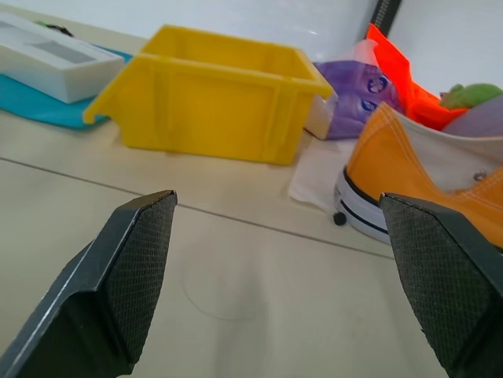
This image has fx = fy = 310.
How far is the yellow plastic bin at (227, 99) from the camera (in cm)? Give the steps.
Actual size ≈ 15.6 cm
Opposite edges: (114, 79), (308, 114)
Apparent size = √((308 − 114)² + (114 − 79)²) = 197 px
Depth = focal length × actual size / apparent size = 310 × 15.6 / 197 = 24.5 cm
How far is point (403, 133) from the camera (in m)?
0.221
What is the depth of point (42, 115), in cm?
28.8
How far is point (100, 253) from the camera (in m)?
0.064
